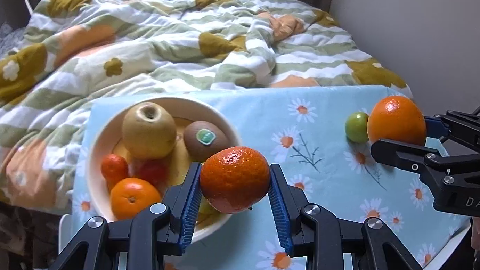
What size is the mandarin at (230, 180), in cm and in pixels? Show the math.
Real size ≈ 3.6 cm
Endpoints: (202, 192), (269, 166)
Apparent size = sqrt((269 - 202)^2 + (192 - 166)^2) = 72 px
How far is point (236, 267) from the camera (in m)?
0.195
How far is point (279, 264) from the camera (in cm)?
20.0
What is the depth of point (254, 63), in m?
0.592
